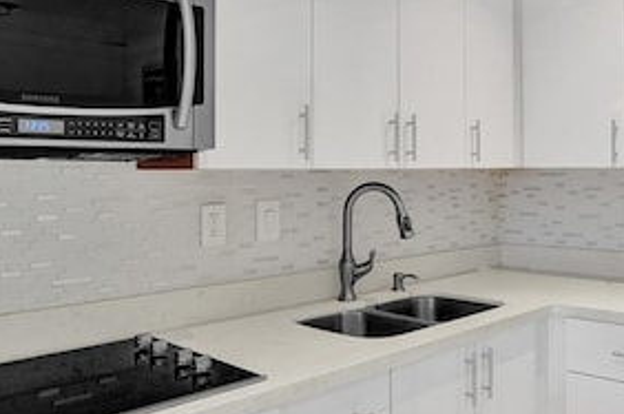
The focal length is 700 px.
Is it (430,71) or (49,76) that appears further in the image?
(430,71)

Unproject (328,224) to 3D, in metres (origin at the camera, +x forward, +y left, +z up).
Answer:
(2.54, -0.07, -0.06)

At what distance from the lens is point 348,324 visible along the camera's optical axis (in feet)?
7.90

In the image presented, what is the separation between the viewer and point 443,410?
6.58ft

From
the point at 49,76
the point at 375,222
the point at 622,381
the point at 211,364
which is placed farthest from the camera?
the point at 375,222

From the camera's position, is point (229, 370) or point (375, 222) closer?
point (229, 370)

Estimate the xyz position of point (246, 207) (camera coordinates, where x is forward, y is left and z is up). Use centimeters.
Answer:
(231, 20, 0)

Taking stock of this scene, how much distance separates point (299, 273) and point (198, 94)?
0.95 metres

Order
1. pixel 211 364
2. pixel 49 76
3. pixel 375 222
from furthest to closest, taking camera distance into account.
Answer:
pixel 375 222, pixel 211 364, pixel 49 76

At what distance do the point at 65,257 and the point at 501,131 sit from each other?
1614 millimetres

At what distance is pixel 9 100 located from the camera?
137 cm

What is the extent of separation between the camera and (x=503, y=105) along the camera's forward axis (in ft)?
8.81

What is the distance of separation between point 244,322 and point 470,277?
1184 millimetres

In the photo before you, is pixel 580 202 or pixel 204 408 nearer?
pixel 204 408

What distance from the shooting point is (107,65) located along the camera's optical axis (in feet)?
4.96

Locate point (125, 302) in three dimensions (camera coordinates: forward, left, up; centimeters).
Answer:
(202, 49, -25)

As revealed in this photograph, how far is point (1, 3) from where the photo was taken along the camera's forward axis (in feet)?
4.51

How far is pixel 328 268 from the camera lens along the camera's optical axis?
2.52m

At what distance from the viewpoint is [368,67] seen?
2.15m

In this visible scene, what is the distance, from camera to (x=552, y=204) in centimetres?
303

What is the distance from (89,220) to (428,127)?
1093mm

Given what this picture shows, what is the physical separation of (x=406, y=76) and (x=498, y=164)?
0.63 metres

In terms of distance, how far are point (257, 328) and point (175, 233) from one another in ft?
1.20
